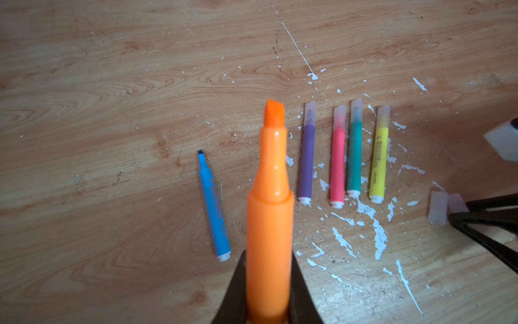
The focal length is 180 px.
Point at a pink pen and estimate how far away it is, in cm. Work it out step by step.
Location: (338, 127)
Edges: (337, 208), (340, 105)
Span in pixels = √((340 − 337)² + (208 − 105)²) = 103 px
Real span ≈ 13.4 cm
Depth = focal length × real span ÷ span in pixels = 180 × 13.4 ÷ 103 = 23.4 cm
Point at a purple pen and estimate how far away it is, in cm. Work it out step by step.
Location: (310, 116)
Edges: (304, 204), (309, 102)
Span in pixels = √((309 − 304)² + (204 − 102)²) = 102 px
Real span ≈ 13.4 cm
Depth = focal length × real span ÷ span in pixels = 180 × 13.4 ÷ 102 = 23.6 cm
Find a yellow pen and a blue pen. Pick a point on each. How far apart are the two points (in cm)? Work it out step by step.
Yellow pen: at (376, 192), depth ≈ 22.2 cm
Blue pen: at (220, 238), depth ≈ 19.5 cm
Gap in the image plane ≈ 18.9 cm
Depth gap = 22.2 − 19.5 = 2.7 cm
Straight-line distance = √(gap in the image plane² + depth gap²) = √(18.9² + 2.7²) = 19.1 cm
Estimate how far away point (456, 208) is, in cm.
22.6
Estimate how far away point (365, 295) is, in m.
0.196
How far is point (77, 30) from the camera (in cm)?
29.9
